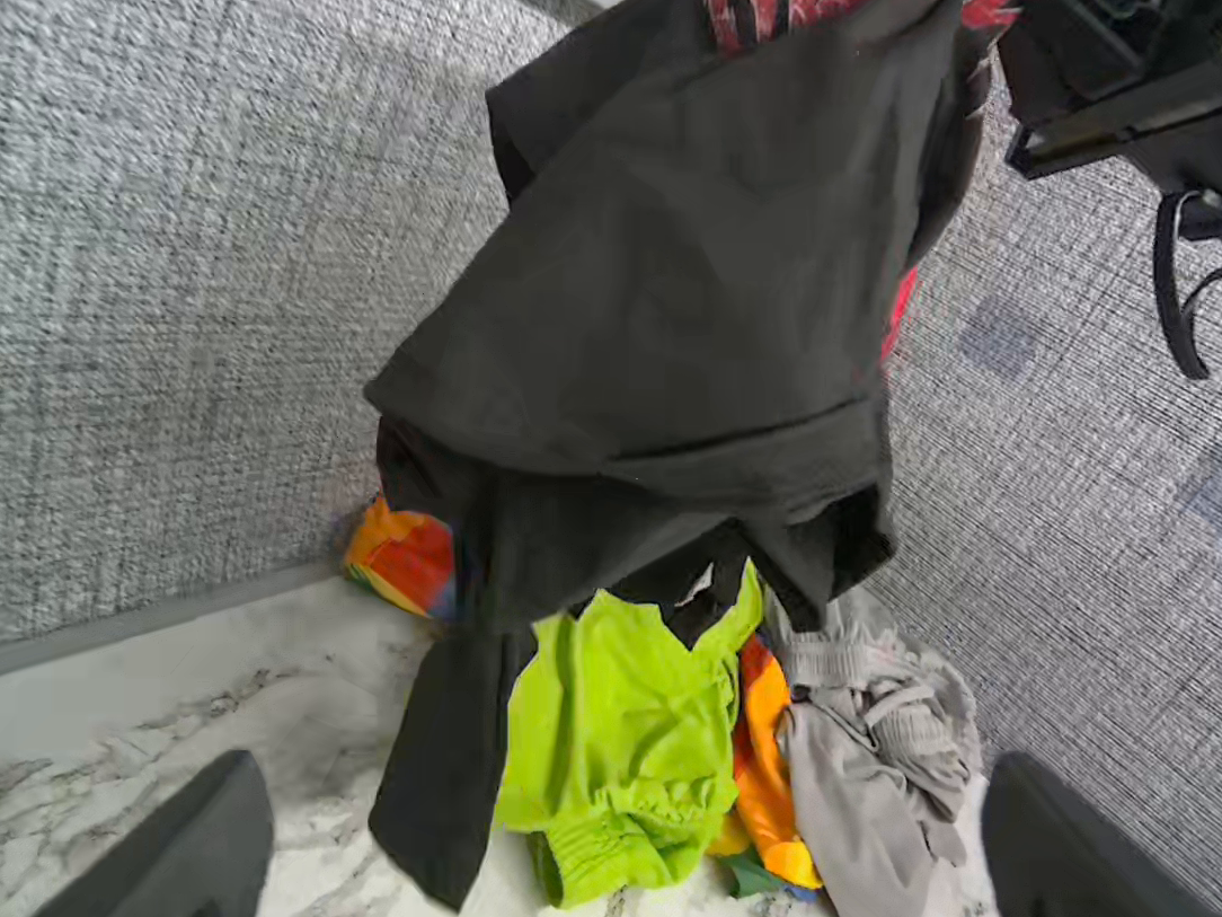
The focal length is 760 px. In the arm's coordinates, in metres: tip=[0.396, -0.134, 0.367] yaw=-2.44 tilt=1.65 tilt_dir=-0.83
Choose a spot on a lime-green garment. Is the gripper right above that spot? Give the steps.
Lime-green garment: at (619, 769)
Where the gripper would land: below the image
Offset right in the image: about 0.132 m
Offset up in the image: about 0.285 m
Image right, in the arm's axes = (cos(yaw), sin(yaw)) = (cos(-2.44), sin(-2.44)) = (-0.764, -0.645)
Image up, in the arm's axes = (-sin(yaw), cos(yaw)) = (0.645, -0.764)
Move = offset right * image right + offset up * image up = 0.132 * (-0.764, -0.645) + 0.285 * (0.645, -0.764) = (0.083, -0.303) m
Goal = tip + move = (0.396, -0.134) + (0.083, -0.303) = (0.479, -0.437) m
Length of the move = sqrt(0.083^2 + (-0.303)^2) = 0.314 m
Lined up (within 0.02 m)? 0.314 >= 0.02, so no
